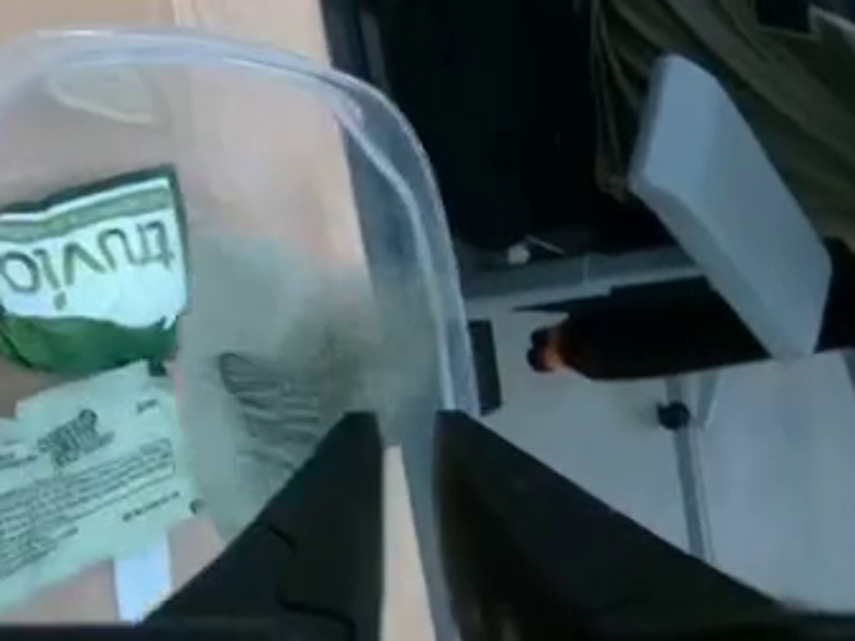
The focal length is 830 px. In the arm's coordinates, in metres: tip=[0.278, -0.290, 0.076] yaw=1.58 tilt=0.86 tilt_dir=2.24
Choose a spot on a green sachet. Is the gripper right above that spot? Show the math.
Green sachet: at (77, 255)
Going straight down, the gripper lands at: (112, 426)
Error right in the image ≈ -0.010 m
Error up in the image ≈ 0.034 m
Image right, in the arm's axes = (cos(yaw), sin(yaw)) = (cos(1.58), sin(1.58)) = (-0.009, 1.000)
Image up, in the arm's axes = (-sin(yaw), cos(yaw)) = (-1.000, -0.009)
Move = error right · image right + error up · image up = -0.010 · (-0.009, 1.000) + 0.034 · (-1.000, -0.009) = (-0.034, -0.010) m
Goal = tip + move = (0.278, -0.290) + (-0.034, -0.010) = (0.244, -0.300) m
Distance to move = √((-0.034)² + (-0.010)²) = 0.035 m
Lined up (within 0.02 m)? 0.035 ≥ 0.02, so no
